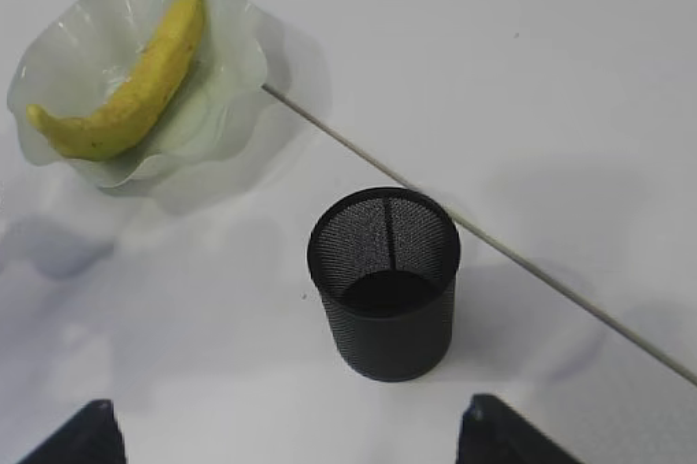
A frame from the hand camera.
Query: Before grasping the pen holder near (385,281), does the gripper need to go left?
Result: no
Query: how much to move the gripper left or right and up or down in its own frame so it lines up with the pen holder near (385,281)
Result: right 0.074 m, down 0.121 m
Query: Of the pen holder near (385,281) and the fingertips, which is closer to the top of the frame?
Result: the pen holder near (385,281)
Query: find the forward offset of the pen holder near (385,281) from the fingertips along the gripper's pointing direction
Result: 0.317 m
